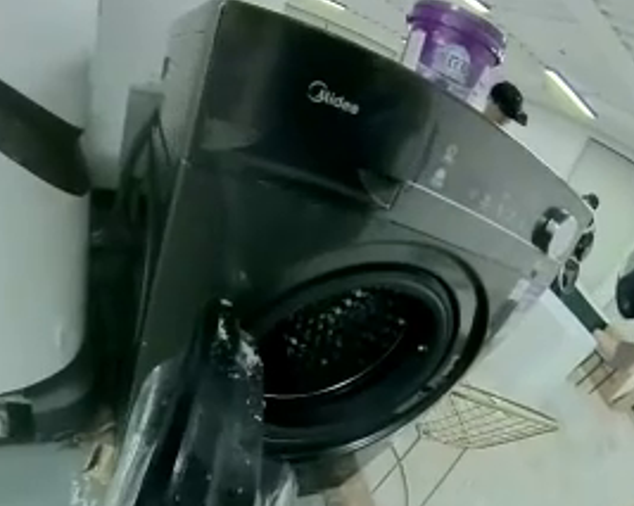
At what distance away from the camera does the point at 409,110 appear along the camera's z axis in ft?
1.13

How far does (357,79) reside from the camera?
1.035 feet

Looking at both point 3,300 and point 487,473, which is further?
point 487,473

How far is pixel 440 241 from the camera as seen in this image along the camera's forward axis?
43.9cm

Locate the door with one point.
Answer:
(179, 440)

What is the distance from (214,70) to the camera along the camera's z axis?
0.27 m

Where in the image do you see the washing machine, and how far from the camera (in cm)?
[366, 188], 36.8 cm

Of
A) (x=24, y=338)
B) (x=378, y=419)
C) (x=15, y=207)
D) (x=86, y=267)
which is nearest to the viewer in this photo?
(x=15, y=207)

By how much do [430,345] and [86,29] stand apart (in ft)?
2.13

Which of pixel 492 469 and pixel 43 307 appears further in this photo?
pixel 492 469

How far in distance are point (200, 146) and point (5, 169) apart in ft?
0.80

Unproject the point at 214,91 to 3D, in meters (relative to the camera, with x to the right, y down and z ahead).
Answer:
(-0.071, -0.130, 0.281)

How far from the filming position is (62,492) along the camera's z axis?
0.49 metres

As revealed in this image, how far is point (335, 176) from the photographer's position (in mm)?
351

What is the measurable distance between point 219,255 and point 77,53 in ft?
1.01

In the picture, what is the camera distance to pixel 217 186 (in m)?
0.32

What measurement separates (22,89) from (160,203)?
0.21 metres

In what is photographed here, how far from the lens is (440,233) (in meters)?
0.43

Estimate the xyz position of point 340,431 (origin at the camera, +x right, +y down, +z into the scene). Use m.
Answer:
(0.063, 0.327, 0.650)
